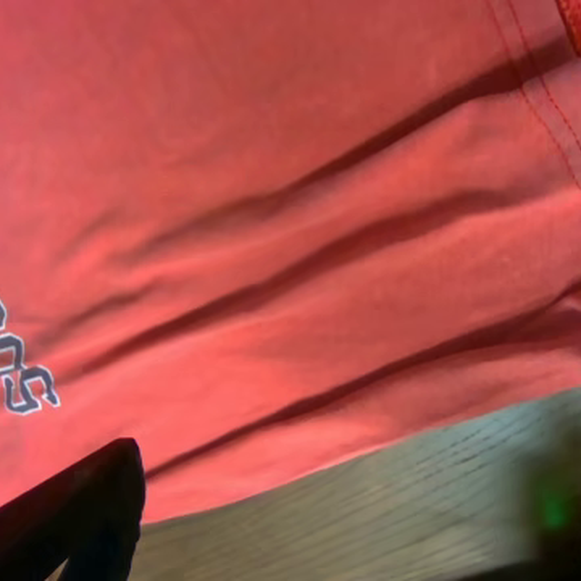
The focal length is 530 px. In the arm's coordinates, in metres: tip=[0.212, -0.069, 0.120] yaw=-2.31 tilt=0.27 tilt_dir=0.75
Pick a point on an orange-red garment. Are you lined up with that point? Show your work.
Orange-red garment: at (259, 233)
Where the gripper would land: (448, 249)
Error right in the picture ≈ -0.084 m
Error up in the picture ≈ -0.001 m
Picture right, in the arm's axes = (cos(yaw), sin(yaw)) = (cos(-2.31), sin(-2.31)) = (-0.674, -0.739)
Picture up, in the arm's axes = (-sin(yaw), cos(yaw)) = (0.739, -0.674)
Move = error right · picture right + error up · picture up = -0.084 · (-0.674, -0.739) + (-0.001) · (0.739, -0.674) = (0.056, 0.063) m
New position = tip + move = (0.212, -0.069) + (0.056, 0.063) = (0.268, -0.006) m
Length of the move = √(0.056² + 0.063²) = 0.084 m
Lined up (within 0.02 m)? 0.084 ≥ 0.02, so no
